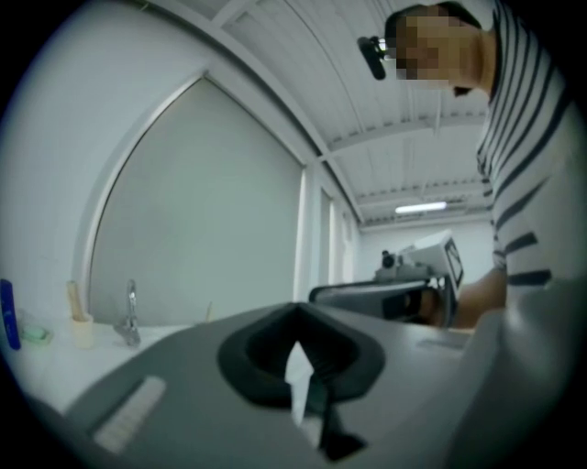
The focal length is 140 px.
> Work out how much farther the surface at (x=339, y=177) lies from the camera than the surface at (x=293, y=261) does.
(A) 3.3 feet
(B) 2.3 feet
(B)
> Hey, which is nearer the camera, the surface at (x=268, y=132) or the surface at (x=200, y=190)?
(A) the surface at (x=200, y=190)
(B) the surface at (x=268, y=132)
(A)
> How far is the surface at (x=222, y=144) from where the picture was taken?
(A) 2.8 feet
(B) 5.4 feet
(A)
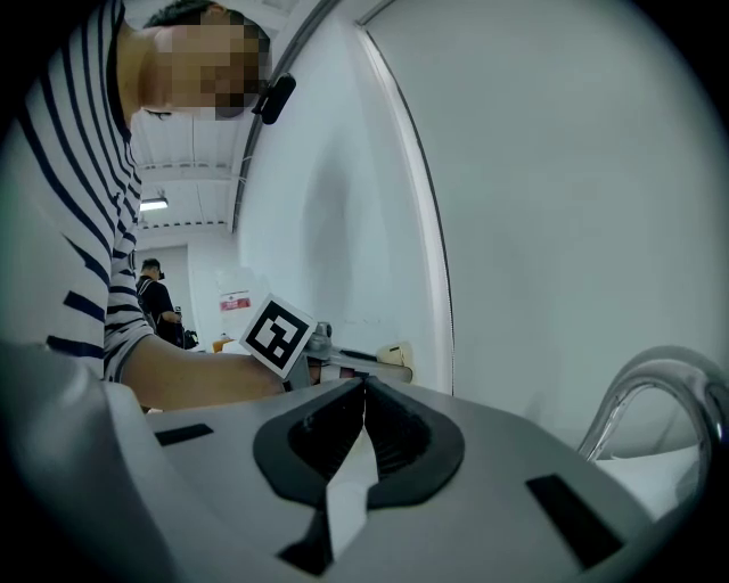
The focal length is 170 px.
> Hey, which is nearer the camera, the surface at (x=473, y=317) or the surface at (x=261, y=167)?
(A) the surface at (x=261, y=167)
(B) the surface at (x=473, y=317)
(B)
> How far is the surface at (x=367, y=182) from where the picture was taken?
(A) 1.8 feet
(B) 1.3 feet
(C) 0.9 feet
(C)
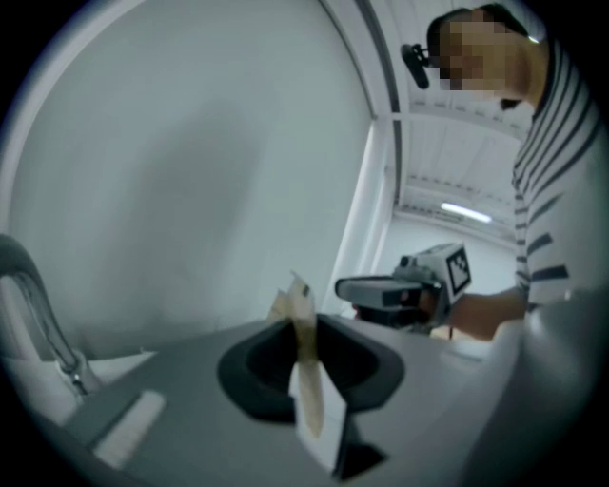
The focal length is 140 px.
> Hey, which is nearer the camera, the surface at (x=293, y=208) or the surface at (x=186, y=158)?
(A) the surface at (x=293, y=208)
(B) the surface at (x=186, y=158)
(B)
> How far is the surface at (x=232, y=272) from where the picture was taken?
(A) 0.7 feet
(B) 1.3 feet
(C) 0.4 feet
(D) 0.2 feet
(B)
